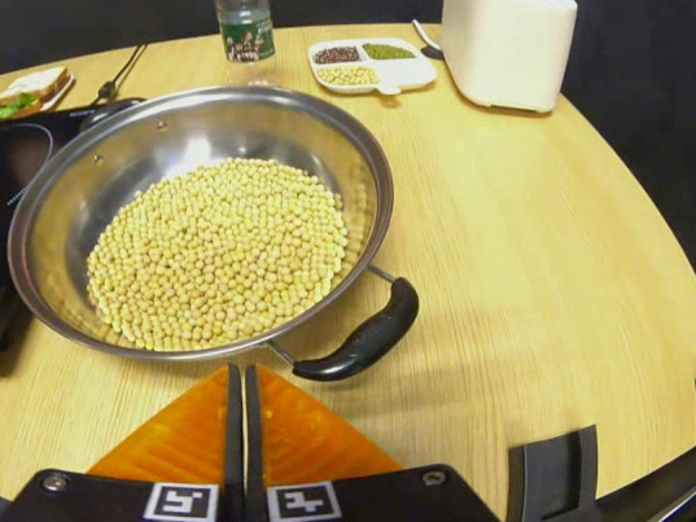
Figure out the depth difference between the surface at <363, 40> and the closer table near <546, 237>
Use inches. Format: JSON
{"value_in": 8.6}
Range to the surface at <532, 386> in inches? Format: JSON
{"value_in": 9.2}
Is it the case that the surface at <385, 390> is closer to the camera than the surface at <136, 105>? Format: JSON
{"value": true}
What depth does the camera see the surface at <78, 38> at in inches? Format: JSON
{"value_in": 22.2}
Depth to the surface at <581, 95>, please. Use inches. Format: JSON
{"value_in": 30.2}
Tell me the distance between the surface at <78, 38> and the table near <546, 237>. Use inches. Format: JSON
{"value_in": 33.6}
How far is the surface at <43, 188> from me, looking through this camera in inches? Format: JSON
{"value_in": 9.3}
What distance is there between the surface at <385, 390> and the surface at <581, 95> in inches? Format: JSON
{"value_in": 34.8}
